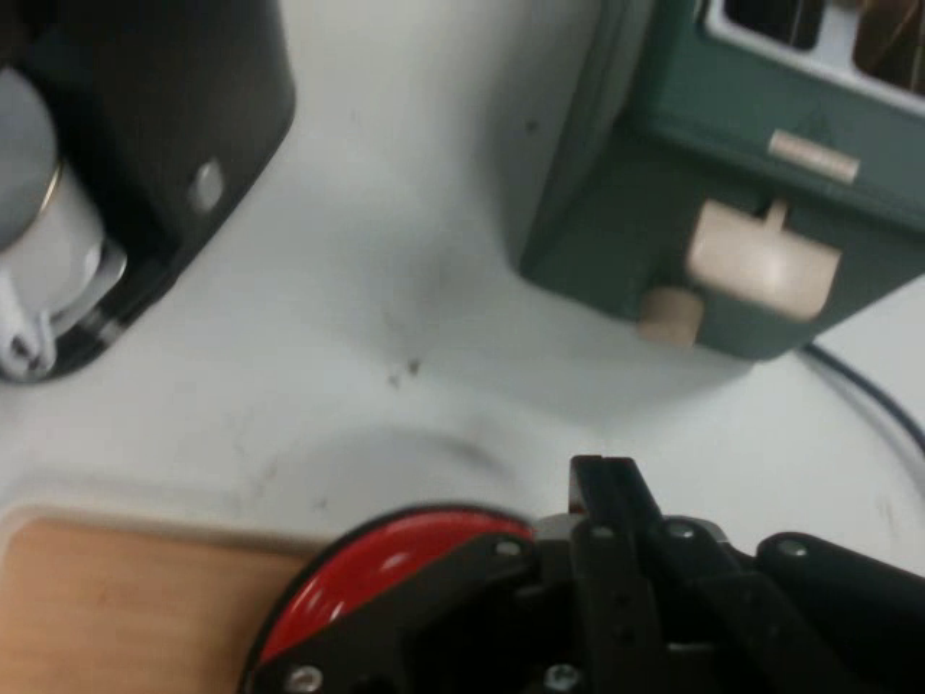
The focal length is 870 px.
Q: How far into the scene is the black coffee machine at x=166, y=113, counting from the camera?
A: 12.6 inches
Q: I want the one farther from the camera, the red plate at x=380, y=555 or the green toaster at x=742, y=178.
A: The red plate
